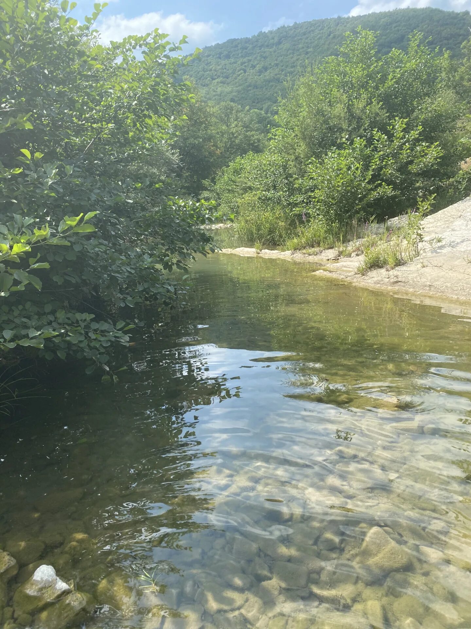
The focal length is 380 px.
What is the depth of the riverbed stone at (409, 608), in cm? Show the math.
Endpoints: (392, 608), (426, 608)
Physical size ≈ 15.3 cm
Size in the image = 426 - 392 = 34 px
Depth = focal length × physical size / size in the image = 380 × 15.3 / 34 = 171.0 cm
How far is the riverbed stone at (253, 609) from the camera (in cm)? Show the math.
Endpoints: (259, 598), (246, 619)
Physical size ≈ 11.4 cm
Size in the image = √((259 - 246)² + (619 - 598)²) = 25 px
Depth = focal length × physical size / size in the image = 380 × 11.4 / 25 = 173.3 cm
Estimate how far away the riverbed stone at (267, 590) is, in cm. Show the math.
Endpoints: (271, 579), (271, 601)
Physical size ≈ 10.7 cm
Size in the image = 601 - 579 = 22 px
Depth = focal length × physical size / size in the image = 380 × 10.7 / 22 = 184.8 cm
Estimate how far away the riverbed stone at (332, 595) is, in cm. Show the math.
Endpoints: (310, 591), (360, 591)
Physical size ≈ 23.0 cm
Size in the image = 360 - 310 = 50 px
Depth = focal length × physical size / size in the image = 380 × 23.0 / 50 = 174.8 cm
